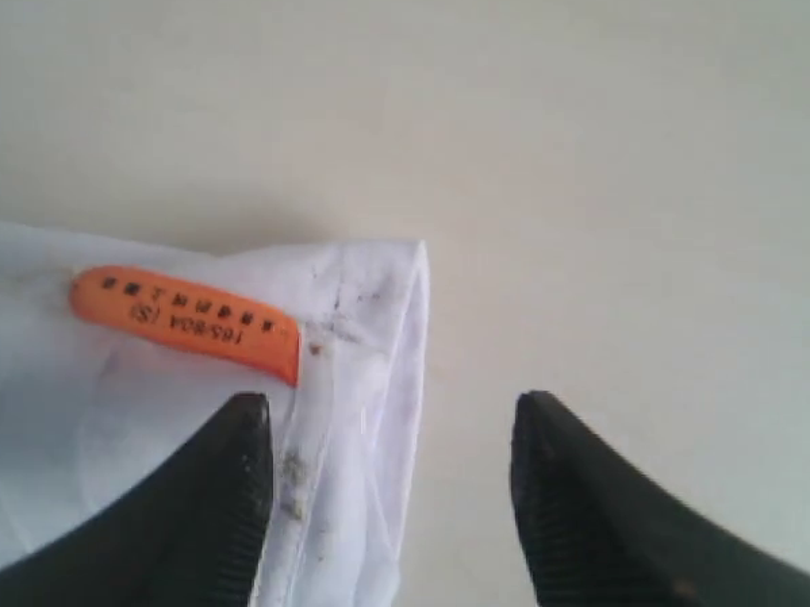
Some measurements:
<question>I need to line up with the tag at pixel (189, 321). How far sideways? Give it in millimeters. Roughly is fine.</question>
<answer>47 millimeters to the left</answer>
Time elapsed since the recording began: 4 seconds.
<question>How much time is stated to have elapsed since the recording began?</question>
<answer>4 seconds</answer>
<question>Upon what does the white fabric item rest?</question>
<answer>On a pale, plain surface</answer>
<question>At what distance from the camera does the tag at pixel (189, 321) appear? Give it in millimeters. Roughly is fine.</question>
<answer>Approx. 154 millimeters</answer>
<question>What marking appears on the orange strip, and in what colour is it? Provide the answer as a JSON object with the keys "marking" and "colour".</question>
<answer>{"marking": "printed characters and numbers", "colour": "black"}</answer>
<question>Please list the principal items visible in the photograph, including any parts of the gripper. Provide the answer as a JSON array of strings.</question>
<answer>["white cloth", "orange tag", "two black gripper fingers", "pale surface"]</answer>
